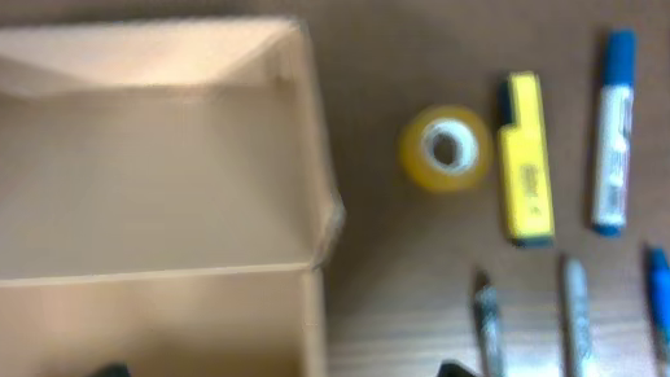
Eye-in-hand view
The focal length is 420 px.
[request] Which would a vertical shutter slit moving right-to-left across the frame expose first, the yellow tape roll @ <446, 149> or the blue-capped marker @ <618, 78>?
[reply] The blue-capped marker
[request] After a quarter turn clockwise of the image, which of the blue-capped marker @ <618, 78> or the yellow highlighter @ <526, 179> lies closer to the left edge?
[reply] The yellow highlighter
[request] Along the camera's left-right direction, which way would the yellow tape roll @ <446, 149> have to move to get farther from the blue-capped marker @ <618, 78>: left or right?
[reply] Left
